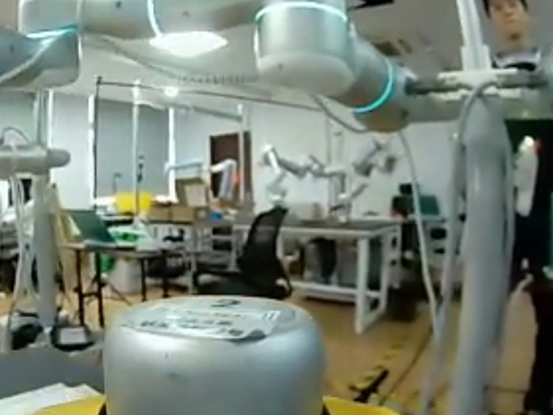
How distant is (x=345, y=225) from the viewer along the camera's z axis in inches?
127.57

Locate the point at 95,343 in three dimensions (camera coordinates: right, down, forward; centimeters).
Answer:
(-83.1, 63.5, 173.6)

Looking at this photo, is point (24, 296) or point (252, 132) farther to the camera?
point (252, 132)

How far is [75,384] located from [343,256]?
332.6cm

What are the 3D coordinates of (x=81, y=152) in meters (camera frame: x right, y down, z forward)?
(-2.322, -0.685, 4.598)

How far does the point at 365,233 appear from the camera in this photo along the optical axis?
282.6 centimetres

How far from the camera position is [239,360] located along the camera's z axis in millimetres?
70

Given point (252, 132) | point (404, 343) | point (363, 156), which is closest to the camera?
point (404, 343)

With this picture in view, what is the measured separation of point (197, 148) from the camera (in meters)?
5.131

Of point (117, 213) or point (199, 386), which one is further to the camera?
point (117, 213)

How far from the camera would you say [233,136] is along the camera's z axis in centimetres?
516.5

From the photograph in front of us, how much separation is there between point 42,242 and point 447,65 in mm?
4598

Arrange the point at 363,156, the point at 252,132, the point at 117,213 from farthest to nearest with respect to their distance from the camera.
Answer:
the point at 252,132 → the point at 117,213 → the point at 363,156

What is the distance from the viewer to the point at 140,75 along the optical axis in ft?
15.121

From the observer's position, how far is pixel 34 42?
1.601 ft

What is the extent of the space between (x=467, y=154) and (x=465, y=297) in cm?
30.8

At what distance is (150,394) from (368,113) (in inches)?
28.82

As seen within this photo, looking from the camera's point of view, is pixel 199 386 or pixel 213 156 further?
pixel 213 156

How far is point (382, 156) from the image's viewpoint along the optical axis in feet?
11.176

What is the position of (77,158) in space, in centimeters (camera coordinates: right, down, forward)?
(-236.5, -61.2, 457.9)

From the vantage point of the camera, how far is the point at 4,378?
0.402 m

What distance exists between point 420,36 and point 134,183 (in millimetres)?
3563
